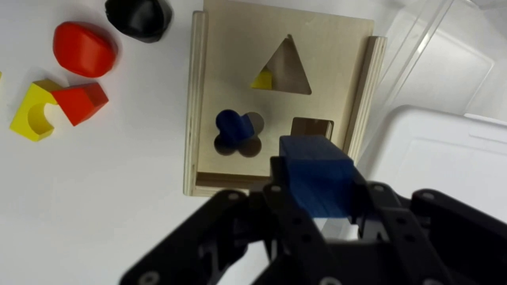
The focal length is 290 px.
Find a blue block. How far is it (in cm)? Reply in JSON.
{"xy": [319, 164], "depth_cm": 14.4}
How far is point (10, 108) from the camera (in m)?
0.34
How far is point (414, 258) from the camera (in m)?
0.08
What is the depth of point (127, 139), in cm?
36.2
